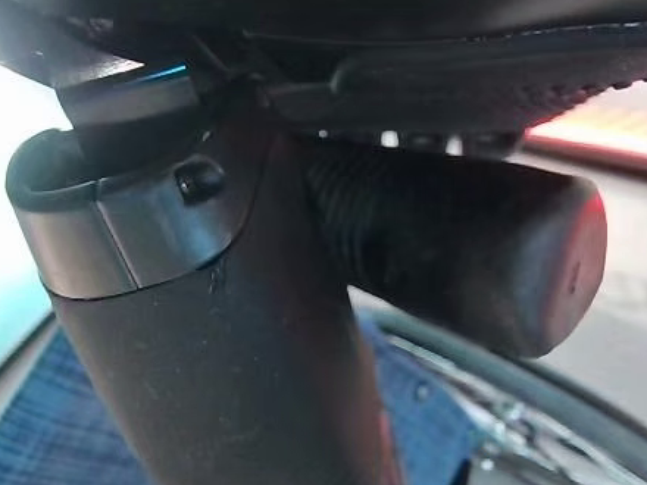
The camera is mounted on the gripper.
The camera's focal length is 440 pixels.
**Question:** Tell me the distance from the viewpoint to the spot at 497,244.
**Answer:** approx. 7.1 cm

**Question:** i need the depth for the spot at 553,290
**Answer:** approx. 7.0 cm

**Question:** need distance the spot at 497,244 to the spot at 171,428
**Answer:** approx. 6.0 cm

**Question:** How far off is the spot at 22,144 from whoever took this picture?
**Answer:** approx. 6.6 cm

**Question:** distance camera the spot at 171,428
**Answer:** approx. 7.2 cm

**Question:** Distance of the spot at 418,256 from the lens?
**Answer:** approx. 7.6 cm

